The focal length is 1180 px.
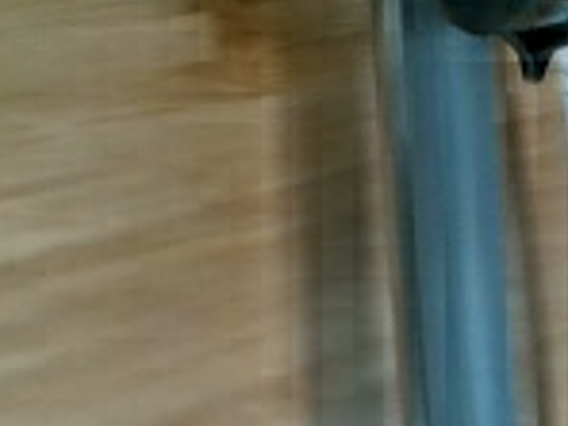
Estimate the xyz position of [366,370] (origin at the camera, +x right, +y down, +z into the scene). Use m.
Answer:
(0.014, 0.027, 0.199)

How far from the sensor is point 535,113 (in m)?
0.228

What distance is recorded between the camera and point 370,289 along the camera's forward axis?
20.1 centimetres

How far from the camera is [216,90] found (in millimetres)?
185

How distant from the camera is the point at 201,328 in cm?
18.1

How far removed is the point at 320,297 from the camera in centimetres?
19.5

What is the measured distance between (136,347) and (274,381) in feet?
0.083

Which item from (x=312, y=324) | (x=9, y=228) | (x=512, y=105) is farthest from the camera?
(x=512, y=105)

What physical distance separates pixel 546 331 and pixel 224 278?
0.245ft

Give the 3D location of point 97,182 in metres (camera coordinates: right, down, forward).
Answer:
(-0.027, -0.004, 0.172)

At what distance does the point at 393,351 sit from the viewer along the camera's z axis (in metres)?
0.203

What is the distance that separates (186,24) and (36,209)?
1.49 inches

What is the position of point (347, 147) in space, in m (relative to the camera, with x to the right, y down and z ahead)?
(0.011, -0.011, 0.200)

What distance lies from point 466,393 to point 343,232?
4.3 centimetres

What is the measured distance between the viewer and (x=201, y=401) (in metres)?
0.180

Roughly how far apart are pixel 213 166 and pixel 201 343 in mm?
27

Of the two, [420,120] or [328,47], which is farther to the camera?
[328,47]

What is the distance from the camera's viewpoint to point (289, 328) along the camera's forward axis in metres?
0.190

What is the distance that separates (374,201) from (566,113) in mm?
54

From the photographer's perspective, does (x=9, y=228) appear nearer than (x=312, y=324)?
Yes

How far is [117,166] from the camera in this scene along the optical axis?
17.4cm

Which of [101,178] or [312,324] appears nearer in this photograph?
[101,178]

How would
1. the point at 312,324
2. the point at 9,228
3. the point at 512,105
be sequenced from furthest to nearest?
the point at 512,105
the point at 312,324
the point at 9,228
